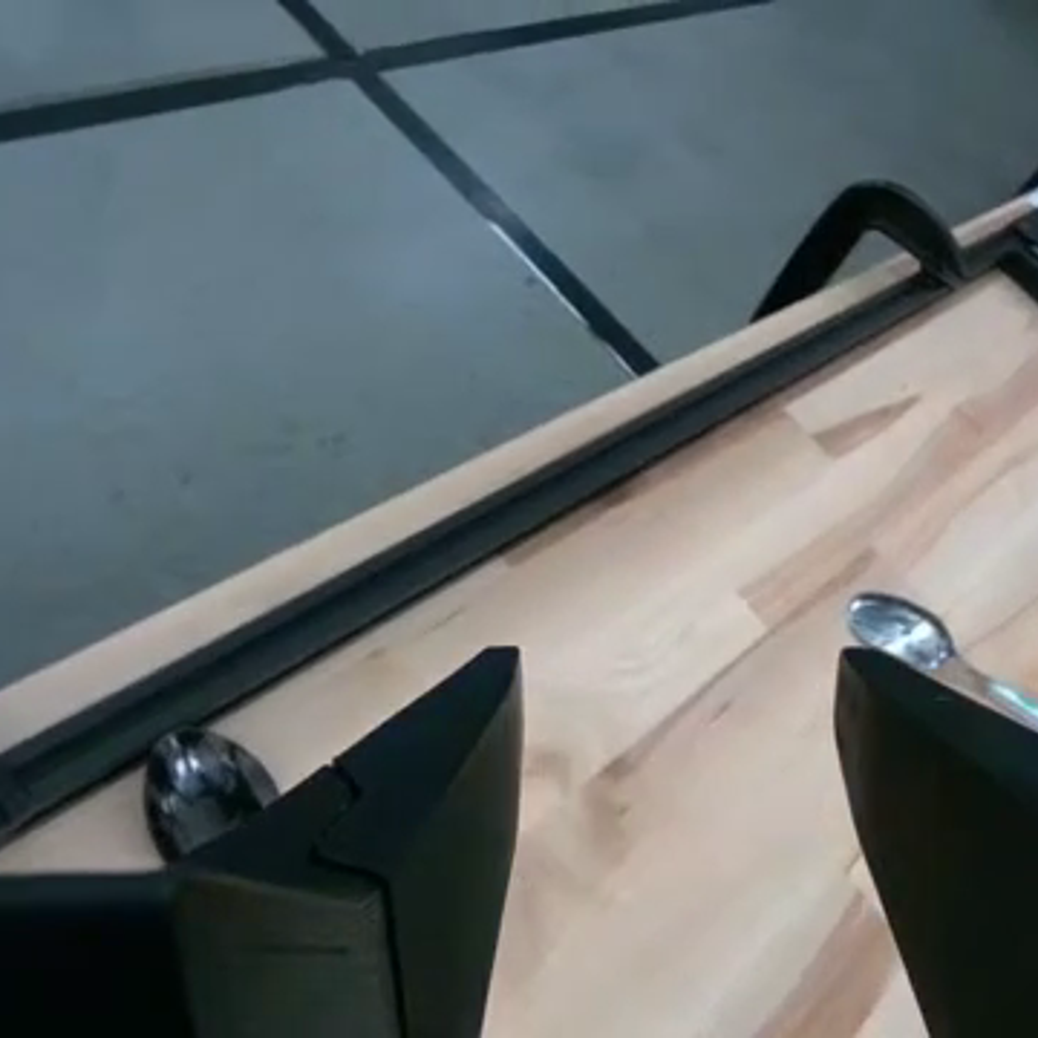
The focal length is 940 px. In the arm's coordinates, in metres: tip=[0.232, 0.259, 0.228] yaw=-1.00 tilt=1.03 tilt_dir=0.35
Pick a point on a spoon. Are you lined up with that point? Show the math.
Spoon: at (211, 788)
Where the gripper would land if lowered straight down: (373, 1022)
Error right in the picture ≈ -0.061 m
Error up in the picture ≈ 0.058 m
Picture right, in the arm's axes = (cos(yaw), sin(yaw)) = (cos(-1.00), sin(-1.00)) = (0.540, -0.841)
Picture up, in the arm's axes = (-sin(yaw), cos(yaw)) = (0.841, 0.540)
Move = error right * picture right + error up * picture up = -0.061 * (0.540, -0.841) + 0.058 * (0.841, 0.540) = (0.016, 0.083) m
Goal = tip + move = (0.232, 0.259) + (0.016, 0.083) = (0.248, 0.342) m
Length of the move = sqrt(0.016^2 + 0.083^2) = 0.085 m
Lined up (within 0.02 m)? 0.085 >= 0.02, so no
